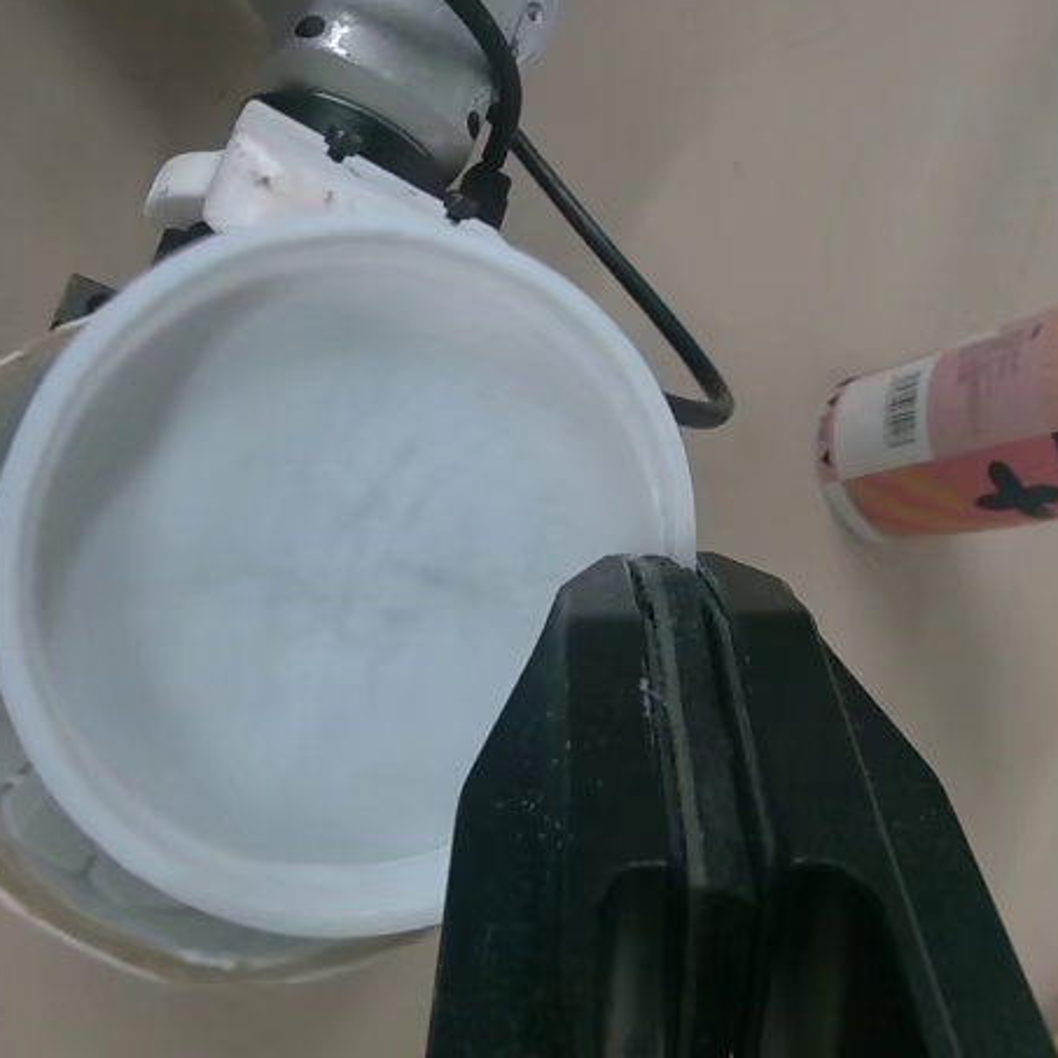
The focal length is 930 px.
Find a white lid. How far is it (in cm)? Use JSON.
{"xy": [328, 603], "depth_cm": 10.8}
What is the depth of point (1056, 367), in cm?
26.7
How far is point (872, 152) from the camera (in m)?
0.38
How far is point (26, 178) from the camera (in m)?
0.21
